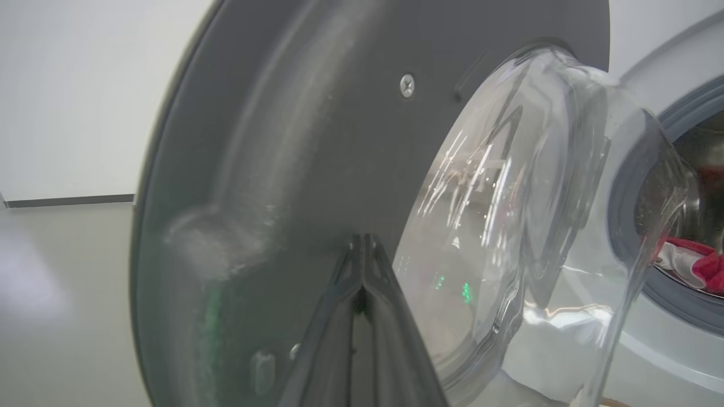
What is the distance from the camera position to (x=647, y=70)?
0.944 feet

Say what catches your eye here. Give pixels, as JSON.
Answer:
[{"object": "door", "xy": [317, 142]}]

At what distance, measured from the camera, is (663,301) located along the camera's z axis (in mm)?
350

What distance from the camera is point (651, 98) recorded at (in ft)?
0.971

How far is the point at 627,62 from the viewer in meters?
0.288

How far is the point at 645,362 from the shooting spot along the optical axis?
37.0 cm

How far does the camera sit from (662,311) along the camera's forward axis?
1.163 ft

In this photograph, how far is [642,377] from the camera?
0.376m

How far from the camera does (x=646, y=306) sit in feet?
1.201

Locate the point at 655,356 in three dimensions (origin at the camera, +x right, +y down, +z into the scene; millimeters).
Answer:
(424, 230, 367)
